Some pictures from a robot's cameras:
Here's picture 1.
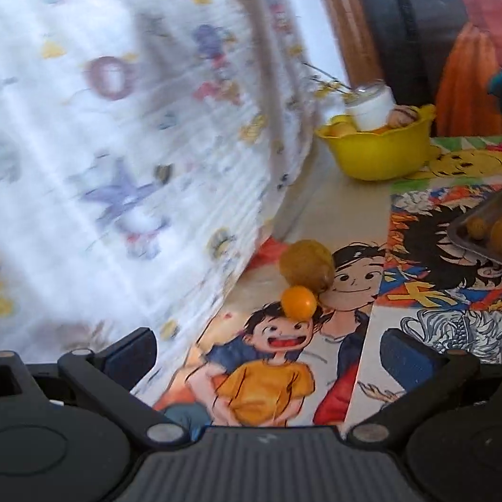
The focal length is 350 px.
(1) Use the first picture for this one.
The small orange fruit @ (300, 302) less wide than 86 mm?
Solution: yes
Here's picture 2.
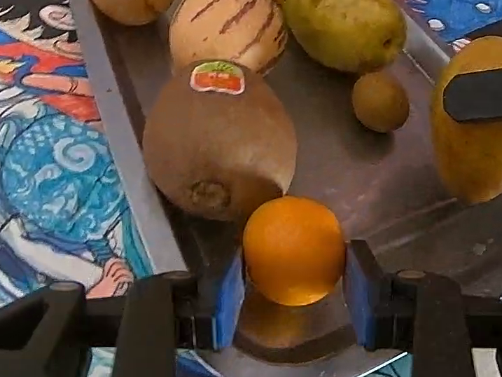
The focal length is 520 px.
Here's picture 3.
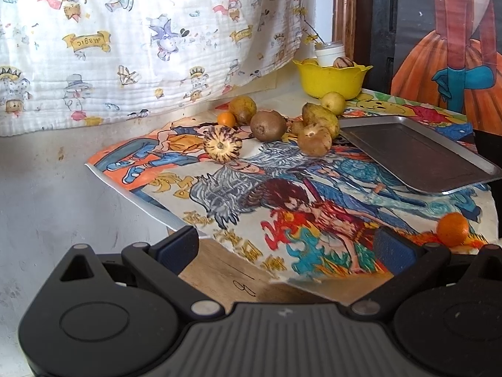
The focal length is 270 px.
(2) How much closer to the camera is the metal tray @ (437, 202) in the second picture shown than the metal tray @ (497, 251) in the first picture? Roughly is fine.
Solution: 71 mm
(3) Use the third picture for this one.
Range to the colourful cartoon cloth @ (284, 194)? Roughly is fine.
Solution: ~277 mm
